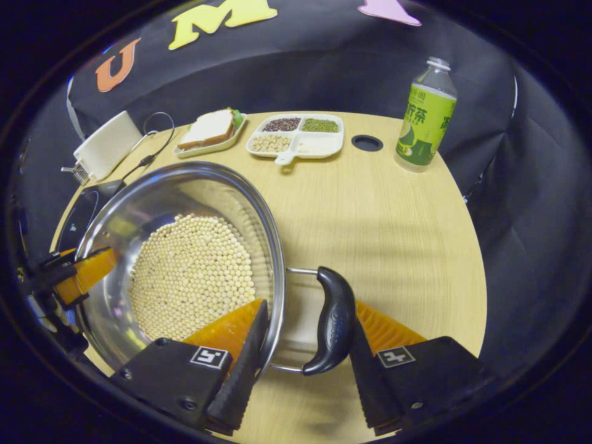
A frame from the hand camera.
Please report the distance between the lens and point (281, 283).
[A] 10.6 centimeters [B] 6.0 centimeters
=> A
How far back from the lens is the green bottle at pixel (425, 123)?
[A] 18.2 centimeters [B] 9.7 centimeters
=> A
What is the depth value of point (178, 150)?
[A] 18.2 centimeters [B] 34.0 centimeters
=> B
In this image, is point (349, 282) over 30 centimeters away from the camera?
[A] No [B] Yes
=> A
